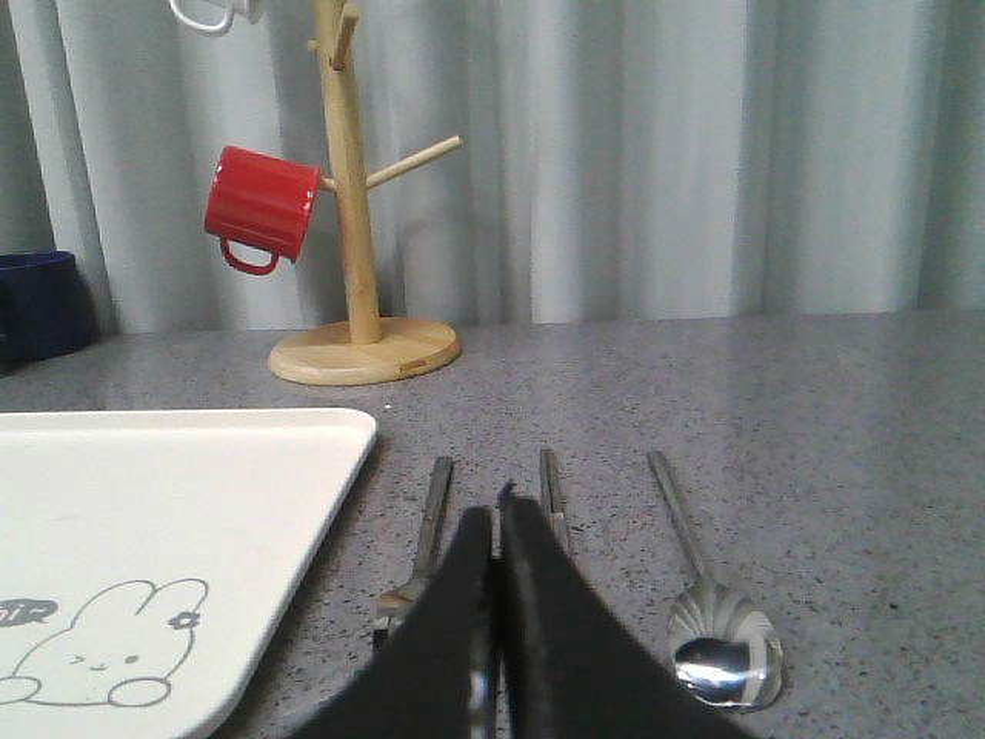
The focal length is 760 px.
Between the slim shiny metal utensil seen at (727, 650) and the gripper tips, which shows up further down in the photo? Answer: the slim shiny metal utensil seen at (727, 650)
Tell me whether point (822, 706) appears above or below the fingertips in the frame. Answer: below
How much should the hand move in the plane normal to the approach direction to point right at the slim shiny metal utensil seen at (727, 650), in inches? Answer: right: 3.0 inches / down: 4.3 inches
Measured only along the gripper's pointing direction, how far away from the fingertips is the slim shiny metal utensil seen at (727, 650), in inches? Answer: 4.1 inches
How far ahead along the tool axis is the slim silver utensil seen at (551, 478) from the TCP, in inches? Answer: 9.7 inches
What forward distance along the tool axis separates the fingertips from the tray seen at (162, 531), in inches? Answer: 8.0 inches
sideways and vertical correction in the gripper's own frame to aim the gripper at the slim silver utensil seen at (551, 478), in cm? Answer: right: 2.8 centimeters / down: 12.7 centimeters
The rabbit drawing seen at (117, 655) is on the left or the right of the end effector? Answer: left
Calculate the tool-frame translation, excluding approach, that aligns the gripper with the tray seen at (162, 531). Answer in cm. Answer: left: 15.6 centimeters / down: 13.2 centimeters
